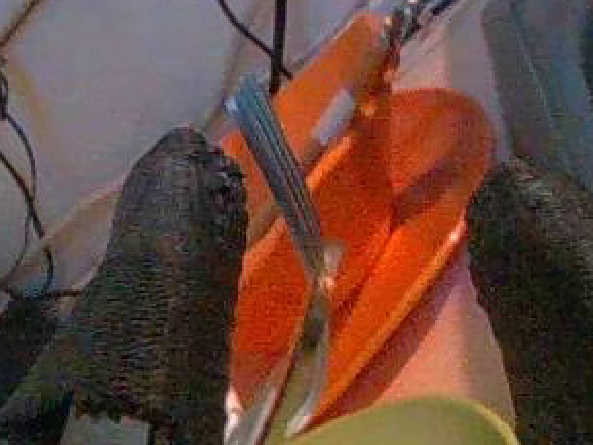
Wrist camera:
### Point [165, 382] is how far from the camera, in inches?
I'd say 2.6 inches.

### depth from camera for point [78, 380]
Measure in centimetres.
Looks like 6.7 centimetres.

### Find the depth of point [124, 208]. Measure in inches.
The camera is 3.6 inches from point [124, 208].

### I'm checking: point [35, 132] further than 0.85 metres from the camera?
No

